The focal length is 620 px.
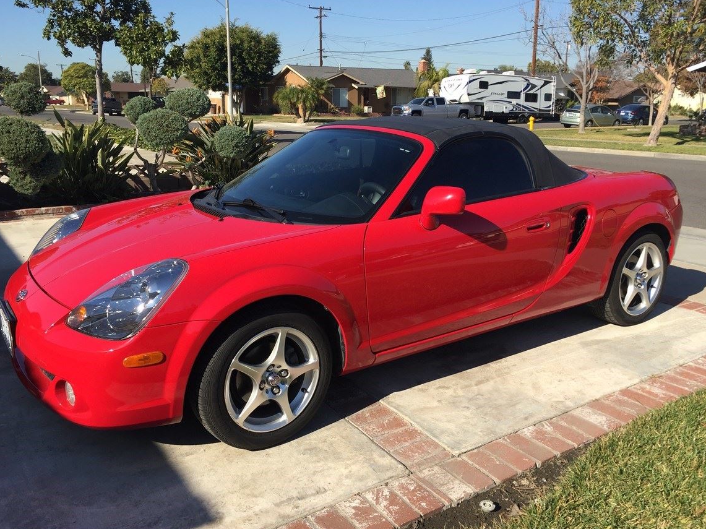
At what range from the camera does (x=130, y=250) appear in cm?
319

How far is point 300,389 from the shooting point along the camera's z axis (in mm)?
3272

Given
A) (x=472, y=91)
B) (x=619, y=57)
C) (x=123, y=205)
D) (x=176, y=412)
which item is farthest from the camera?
(x=472, y=91)

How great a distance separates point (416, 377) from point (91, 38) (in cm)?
2541

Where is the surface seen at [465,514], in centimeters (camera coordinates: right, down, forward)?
(49, 109, 271)

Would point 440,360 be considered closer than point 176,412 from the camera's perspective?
No

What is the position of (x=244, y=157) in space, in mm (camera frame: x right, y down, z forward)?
(-1588, -1570, 9143)

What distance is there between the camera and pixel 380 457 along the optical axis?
3119 millimetres

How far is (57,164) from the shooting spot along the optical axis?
7739mm

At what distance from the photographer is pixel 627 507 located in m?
2.67

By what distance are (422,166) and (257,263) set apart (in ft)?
3.97

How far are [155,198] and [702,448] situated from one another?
12.0 ft

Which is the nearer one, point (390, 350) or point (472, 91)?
point (390, 350)

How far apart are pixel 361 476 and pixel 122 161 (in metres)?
7.36

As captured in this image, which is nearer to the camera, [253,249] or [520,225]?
[253,249]

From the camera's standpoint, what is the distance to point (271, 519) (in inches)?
105

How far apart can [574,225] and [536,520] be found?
2.26 metres

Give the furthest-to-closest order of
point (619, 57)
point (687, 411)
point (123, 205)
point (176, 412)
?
point (619, 57) → point (123, 205) → point (687, 411) → point (176, 412)

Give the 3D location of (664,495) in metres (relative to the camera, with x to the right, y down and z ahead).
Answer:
(1.37, 1.02, 2.74)

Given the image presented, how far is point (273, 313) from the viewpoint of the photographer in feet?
9.91

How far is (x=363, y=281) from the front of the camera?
329 cm

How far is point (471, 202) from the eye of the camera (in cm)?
379

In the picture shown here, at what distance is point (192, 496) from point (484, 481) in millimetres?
1345
